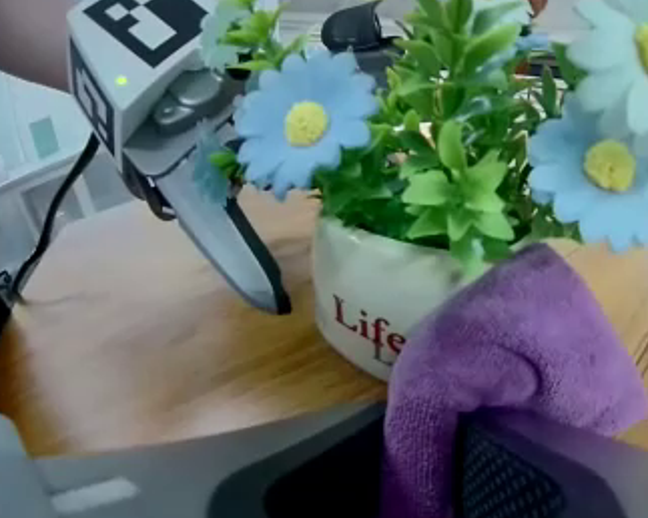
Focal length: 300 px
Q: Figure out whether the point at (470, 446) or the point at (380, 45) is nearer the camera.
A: point at (470, 446)
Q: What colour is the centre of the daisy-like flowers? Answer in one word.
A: Yellow
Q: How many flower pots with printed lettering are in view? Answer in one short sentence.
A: There is one flower pot with printed lettering.
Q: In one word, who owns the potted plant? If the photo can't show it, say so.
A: Unknown
